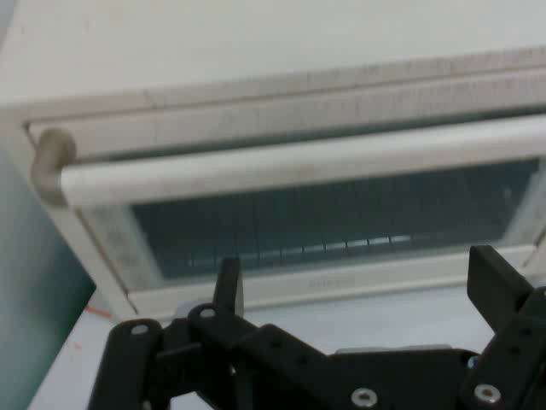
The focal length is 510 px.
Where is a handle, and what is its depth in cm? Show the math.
Position in the image: (241, 170)
Edge pixels: (302, 143), (306, 184)
Apparent size = √((306 − 302)² + (184 − 143)²) = 41 px
Actual size ≈ 2.4 cm
Depth = focal length × actual size ÷ apparent size = 510 × 2.4 ÷ 41 = 29.9 cm
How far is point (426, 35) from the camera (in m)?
0.30
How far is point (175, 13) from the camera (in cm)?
33.2
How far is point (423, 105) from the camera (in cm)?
31.5
